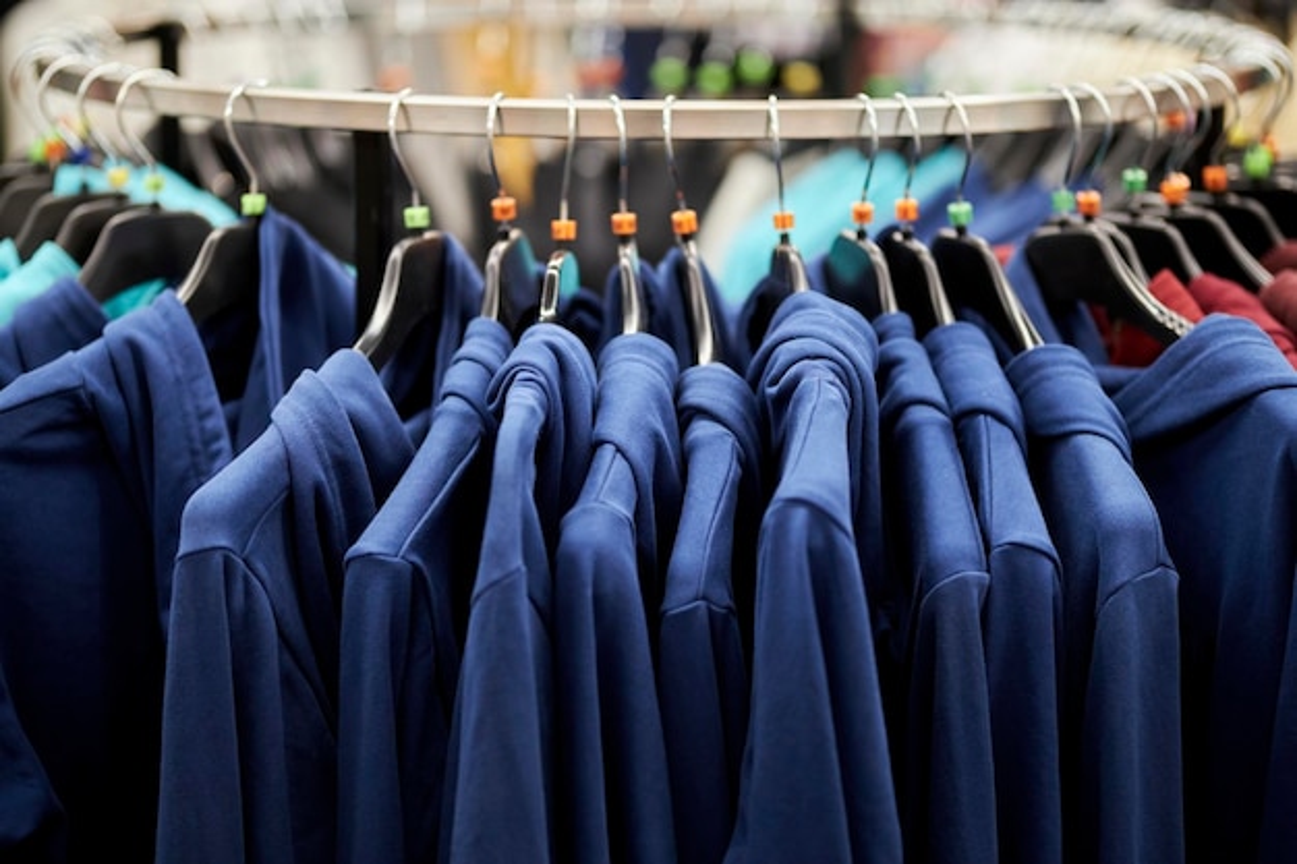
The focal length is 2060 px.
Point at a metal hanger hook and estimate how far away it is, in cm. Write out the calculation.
Pixel: (775, 141)
Endpoints: (771, 94), (782, 208)
Size in the image = sqrt((782 - 771)**2 + (208 - 94)**2) = 115 px
Real size ~ 7.8 cm
Depth = focal length * real size / size in the image = 2060 * 7.8 / 115 = 139.7 cm
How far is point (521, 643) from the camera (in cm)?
116.0
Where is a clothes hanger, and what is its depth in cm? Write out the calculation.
Pixel: (405, 270)
Endpoints: (382, 367), (411, 90)
Size in the image = sqrt((411 - 382)**2 + (367 - 90)**2) = 279 px
Real size ~ 19.8 cm
Depth = focal length * real size / size in the image = 2060 * 19.8 / 279 = 146.2 cm
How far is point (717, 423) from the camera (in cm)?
129.1
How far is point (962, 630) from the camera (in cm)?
121.0
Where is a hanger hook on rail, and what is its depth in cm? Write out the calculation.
Pixel: (239, 148)
Endpoints: (235, 88), (253, 214)
Size in the image = sqrt((253 - 235)**2 + (214 - 88)**2) = 127 px
Real size ~ 9.4 cm
Depth = focal length * real size / size in the image = 2060 * 9.4 / 127 = 152.5 cm
